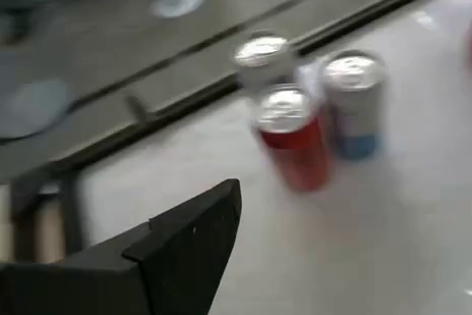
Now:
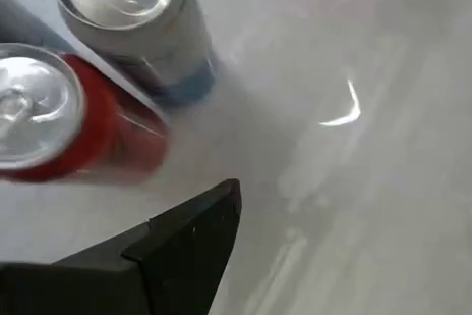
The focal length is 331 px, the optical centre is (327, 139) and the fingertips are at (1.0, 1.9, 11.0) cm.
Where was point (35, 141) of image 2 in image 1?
[284, 125]
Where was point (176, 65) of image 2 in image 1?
[359, 122]
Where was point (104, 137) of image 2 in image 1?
[307, 139]
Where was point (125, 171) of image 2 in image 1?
[300, 174]
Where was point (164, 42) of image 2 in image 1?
[360, 103]
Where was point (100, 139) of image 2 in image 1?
[306, 138]
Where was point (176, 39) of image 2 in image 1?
[368, 103]
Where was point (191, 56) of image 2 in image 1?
[370, 121]
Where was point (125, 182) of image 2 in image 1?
[294, 189]
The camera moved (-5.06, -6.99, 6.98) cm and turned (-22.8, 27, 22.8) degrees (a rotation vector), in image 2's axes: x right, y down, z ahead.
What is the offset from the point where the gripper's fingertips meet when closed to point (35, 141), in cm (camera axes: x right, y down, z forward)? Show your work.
Same point in image 1: (284, 125)
Lens distortion: small
Corrected for the turn = (284, 125) rotated by (22.8, -27, -22.8) degrees = (53, 29)
Parallax in y = 29 - 141 = -112 px
Pixels from centre = 29 - 139 = -110 px
Depth = (focal length * move down - pixels from centre * move ahead) / parallax = (331 * (-6.99) - (-110) * 6.98) / (-112) = (-2313.69 - (-767.8)) / (-112) = -1545.89 / (-112) = 13.8 cm
Right of the camera: about -12.4 cm
Down from the camera: about 0.1 cm
Offset = (right, down, depth) - fingertips = (-12.4, 0.1, 13.8) - (1.0, 1.9, 11.0) = (-13.4, -1.8, 2.8) cm
Between the fingers? no
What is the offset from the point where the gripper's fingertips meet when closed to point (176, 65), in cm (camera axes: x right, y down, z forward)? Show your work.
Same point in image 1: (359, 122)
Lens distortion: small
Corrected for the turn = (359, 122) rotated by (22.8, -27, -22.8) degrees = (151, -5)
Parallax in y = -5 - 65 = -70 px
Pixels from centre = -5 - 139 = -144 px
Depth = (focal length * move down - pixels from centre * move ahead) / parallax = (331 * (-6.99) - (-144) * 6.98) / (-70) = (-2313.69 - (-1005.12)) / (-70) = -1308.57 / (-70) = 18.7 cm
Right of the camera = (x - centre x) * depth / focal length = (176 - 327) * 18.7 / 331 = -8.5 cm
Down from the camera = (y - centre y) * depth / focal length = (65 - 139) * 18.7 / 331 = -4.2 cm
Offset = (right, down, depth) - fingertips = (-8.5, -4.2, 18.7) - (1.0, 1.9, 11.0) = (-9.5, -6.1, 7.7) cm
Between the fingers? no
